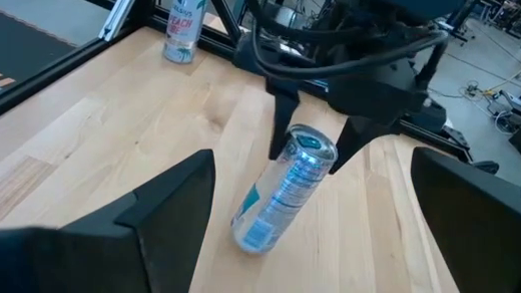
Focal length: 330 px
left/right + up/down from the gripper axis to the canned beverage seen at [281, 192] Left by 0.3in; down by 4.4in
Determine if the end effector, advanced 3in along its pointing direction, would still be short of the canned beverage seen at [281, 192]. Yes
